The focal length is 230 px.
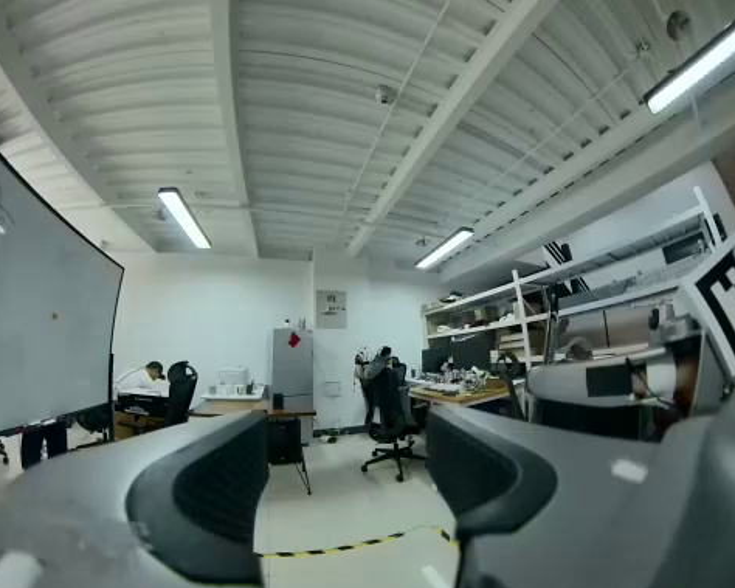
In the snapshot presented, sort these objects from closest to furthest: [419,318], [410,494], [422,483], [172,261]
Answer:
[410,494], [422,483], [172,261], [419,318]

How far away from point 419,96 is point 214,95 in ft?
4.743

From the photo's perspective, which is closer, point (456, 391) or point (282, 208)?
point (456, 391)

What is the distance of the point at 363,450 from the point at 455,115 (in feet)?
10.835

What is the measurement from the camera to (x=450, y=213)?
2.859 meters

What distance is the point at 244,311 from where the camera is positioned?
312.3 centimetres

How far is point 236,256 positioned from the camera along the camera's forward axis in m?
3.281

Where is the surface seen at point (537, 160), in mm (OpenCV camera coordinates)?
(1711, -1301, 1886)

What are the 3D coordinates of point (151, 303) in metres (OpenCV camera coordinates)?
(-3.196, 0.155, 2.644)

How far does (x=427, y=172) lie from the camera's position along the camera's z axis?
2.150 meters

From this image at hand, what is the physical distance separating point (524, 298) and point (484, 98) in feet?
6.997

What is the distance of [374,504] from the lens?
1429 mm

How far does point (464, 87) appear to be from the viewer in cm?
114.2

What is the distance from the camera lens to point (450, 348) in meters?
3.036

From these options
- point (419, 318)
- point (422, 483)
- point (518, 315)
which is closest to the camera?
point (422, 483)

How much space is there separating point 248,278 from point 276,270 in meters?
0.447

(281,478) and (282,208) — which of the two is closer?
(281,478)

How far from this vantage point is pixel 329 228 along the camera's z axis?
3.143 metres

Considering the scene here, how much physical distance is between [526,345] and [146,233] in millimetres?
5067

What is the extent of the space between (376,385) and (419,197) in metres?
2.059

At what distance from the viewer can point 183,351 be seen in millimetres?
2683

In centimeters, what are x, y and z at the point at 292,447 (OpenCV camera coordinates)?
(-73.0, 156.4, 204.3)

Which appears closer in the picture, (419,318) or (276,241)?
(276,241)
